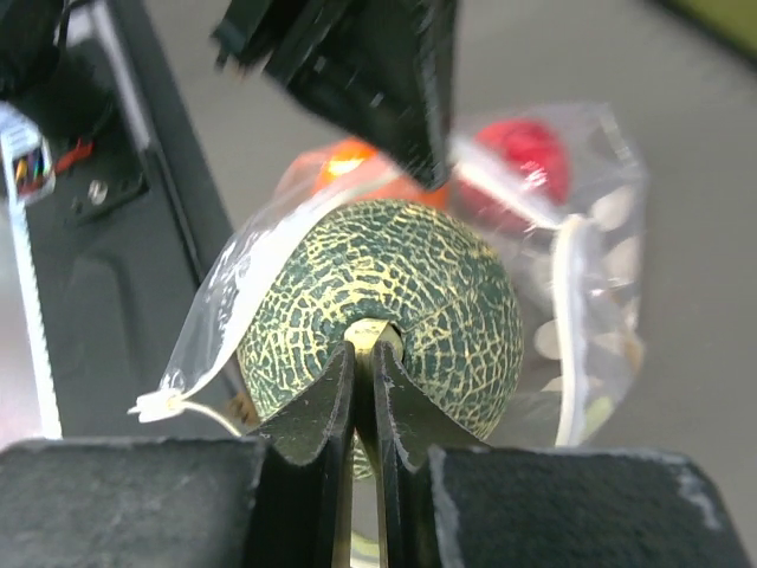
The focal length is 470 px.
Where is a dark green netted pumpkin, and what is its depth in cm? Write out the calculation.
Position in the image: (393, 260)
Edges: (262, 304), (521, 325)
Size in the image = √((521 − 262)² + (325 − 304)²) = 260 px
Actual size ≈ 9.7 cm
Distance from the camera = focal length × actual size ÷ size in the image = 470 × 9.7 ÷ 260 = 17.5 cm
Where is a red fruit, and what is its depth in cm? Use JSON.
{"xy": [526, 144], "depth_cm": 26.0}
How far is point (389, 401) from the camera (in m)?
0.09
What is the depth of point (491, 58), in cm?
35.6
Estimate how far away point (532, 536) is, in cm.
3.0
